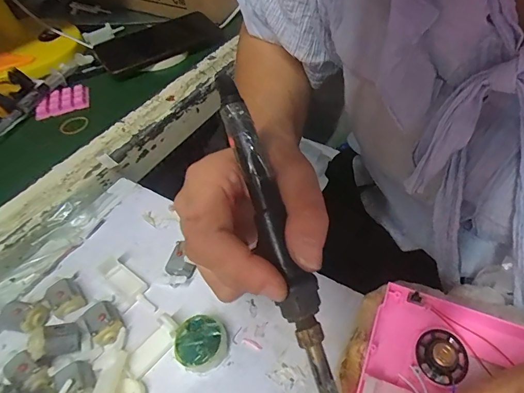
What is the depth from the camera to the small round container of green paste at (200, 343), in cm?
25.0
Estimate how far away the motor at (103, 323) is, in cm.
26.2
